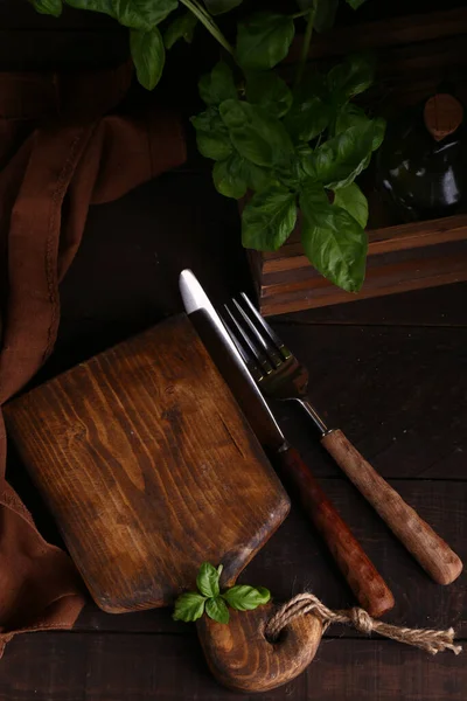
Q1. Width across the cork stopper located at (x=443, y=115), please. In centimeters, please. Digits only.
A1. 2.4

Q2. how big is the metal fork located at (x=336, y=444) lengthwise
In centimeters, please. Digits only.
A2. 20.8

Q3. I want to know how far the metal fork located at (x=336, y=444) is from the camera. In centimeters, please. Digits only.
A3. 83.8

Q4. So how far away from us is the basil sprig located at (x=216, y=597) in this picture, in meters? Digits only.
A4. 0.799

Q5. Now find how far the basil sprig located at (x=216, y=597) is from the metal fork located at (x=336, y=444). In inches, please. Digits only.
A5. 4.5

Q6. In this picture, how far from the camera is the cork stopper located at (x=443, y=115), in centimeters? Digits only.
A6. 73.4

